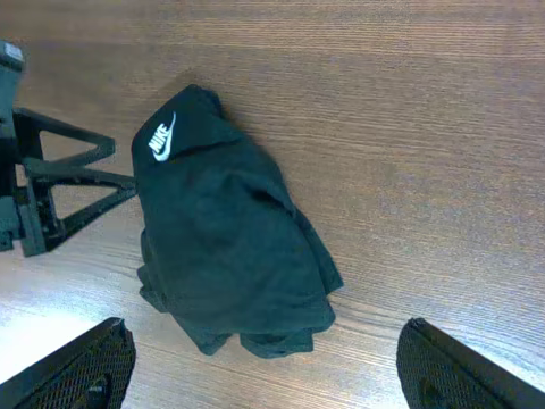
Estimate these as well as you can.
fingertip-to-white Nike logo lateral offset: left: 103 millimeters
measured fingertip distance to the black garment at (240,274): 236 millimeters
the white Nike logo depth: 357 millimeters
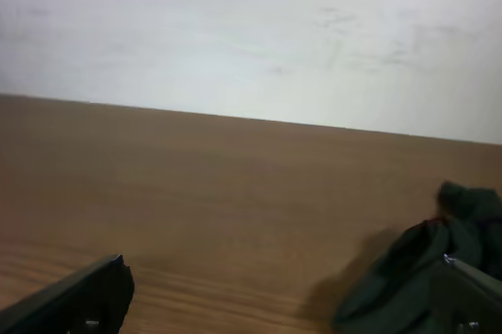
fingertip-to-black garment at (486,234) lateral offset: right: 185 millimeters
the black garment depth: 288 millimeters
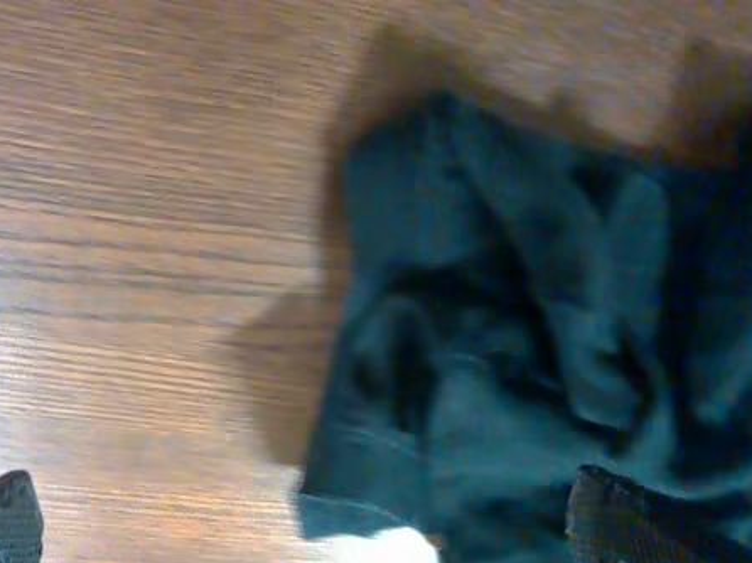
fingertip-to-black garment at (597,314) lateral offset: right: 74 millimeters
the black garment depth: 137 millimeters
